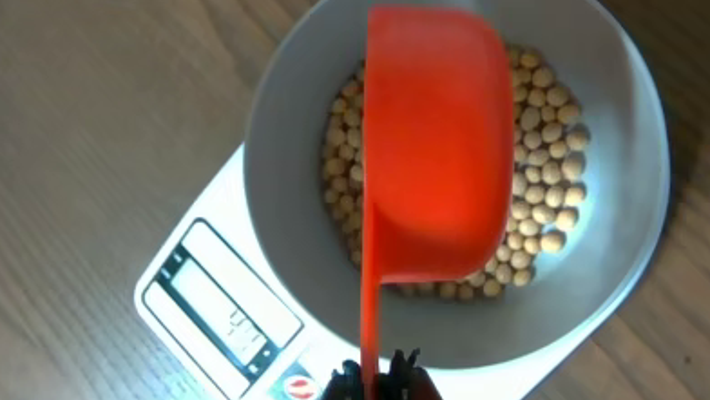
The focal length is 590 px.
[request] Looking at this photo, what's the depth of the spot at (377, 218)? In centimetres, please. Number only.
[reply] 10.1
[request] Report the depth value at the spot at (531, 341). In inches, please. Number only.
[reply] 6.4
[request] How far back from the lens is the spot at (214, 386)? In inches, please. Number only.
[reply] 10.4
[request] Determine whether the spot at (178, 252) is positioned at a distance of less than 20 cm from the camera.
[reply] No
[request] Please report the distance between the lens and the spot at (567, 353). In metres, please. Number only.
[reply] 0.234
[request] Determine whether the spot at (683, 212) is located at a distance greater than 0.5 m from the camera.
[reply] No
